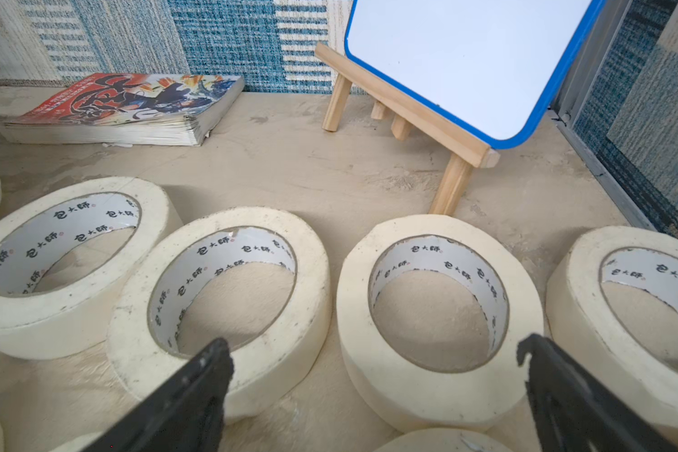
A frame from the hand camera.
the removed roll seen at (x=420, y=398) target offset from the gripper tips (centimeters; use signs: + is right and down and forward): +1.7, +5.7, +2.2
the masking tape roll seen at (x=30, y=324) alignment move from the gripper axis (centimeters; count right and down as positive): -18.5, +4.6
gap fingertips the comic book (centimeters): 41.4
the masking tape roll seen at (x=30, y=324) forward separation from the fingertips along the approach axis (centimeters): 4.8
